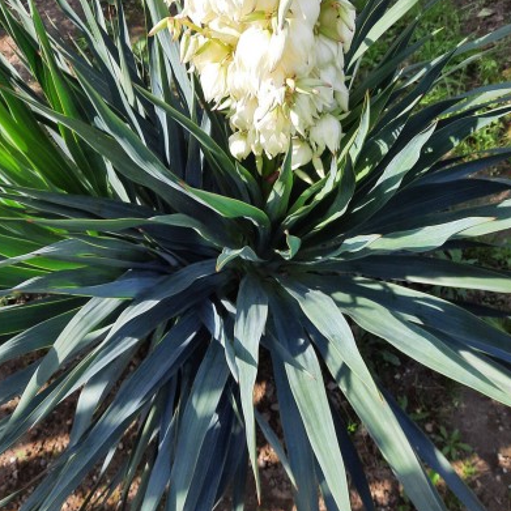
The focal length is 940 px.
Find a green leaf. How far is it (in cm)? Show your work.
Location: (250, 356)
Edge pixels: (247, 275), (258, 494)
Size in pixels = sqrt((258 - 247)**2 + (494 - 275)**2) = 219 px
Physical size ~ 31.4 cm
Depth = focal length * physical size / size in pixels = 940 * 31.4 / 219 = 134.8 cm
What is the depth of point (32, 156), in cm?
152.6
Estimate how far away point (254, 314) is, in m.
1.371
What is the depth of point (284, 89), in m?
1.206
